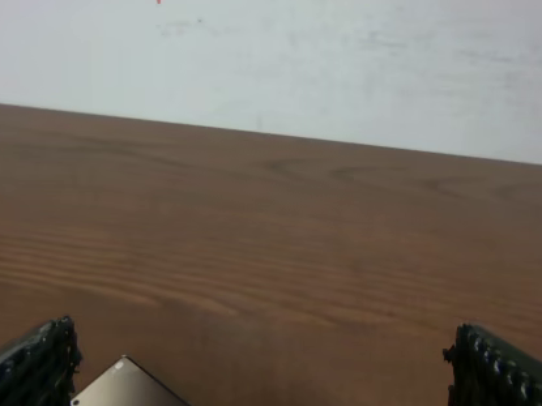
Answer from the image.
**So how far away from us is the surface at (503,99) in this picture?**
Close to 0.575 meters.

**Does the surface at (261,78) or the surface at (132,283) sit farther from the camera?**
Looks like the surface at (261,78).

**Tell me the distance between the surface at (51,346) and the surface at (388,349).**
I'd say 0.268 meters.

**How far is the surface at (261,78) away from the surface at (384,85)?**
Best guess: 0.167 meters.

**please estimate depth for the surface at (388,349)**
Somewhere near 0.306 meters.

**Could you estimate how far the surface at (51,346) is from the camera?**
That's 0.084 meters.

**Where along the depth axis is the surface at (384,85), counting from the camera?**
Close to 0.573 meters.

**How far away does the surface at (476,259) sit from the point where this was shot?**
It's about 0.409 meters away.

